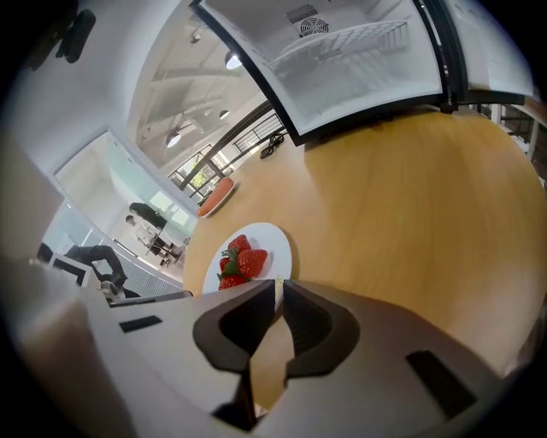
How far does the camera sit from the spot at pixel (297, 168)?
27.4cm

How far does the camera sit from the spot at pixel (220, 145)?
104.5cm

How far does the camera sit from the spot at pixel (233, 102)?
385.1cm

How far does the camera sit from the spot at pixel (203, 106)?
331.5cm

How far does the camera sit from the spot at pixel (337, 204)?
15.2cm

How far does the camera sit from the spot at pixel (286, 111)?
23.2cm

